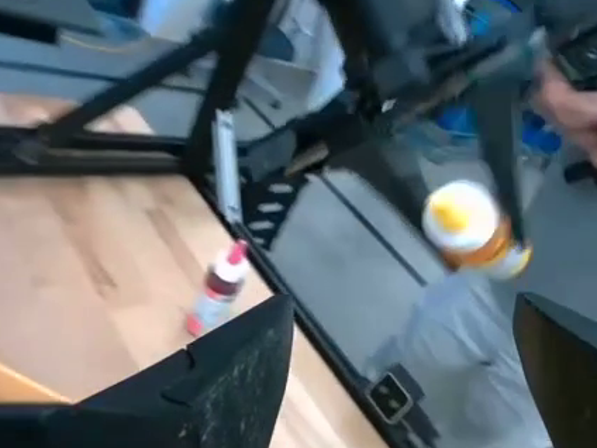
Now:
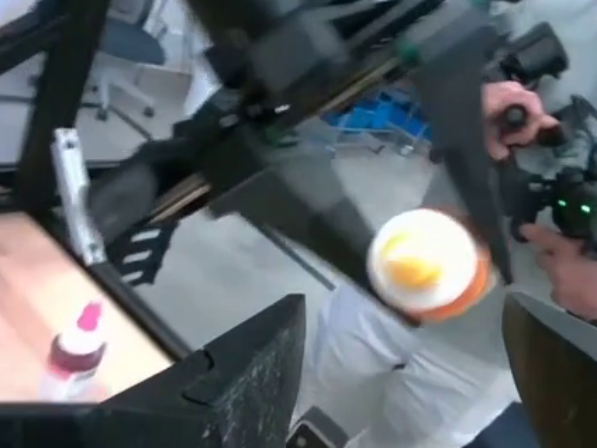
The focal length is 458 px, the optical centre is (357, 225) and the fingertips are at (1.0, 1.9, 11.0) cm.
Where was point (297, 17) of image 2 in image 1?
[403, 51]
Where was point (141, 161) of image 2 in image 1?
[289, 128]
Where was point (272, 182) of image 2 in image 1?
[371, 151]
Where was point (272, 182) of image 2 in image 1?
[371, 151]
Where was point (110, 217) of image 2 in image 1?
[264, 163]
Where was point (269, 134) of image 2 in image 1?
[375, 123]
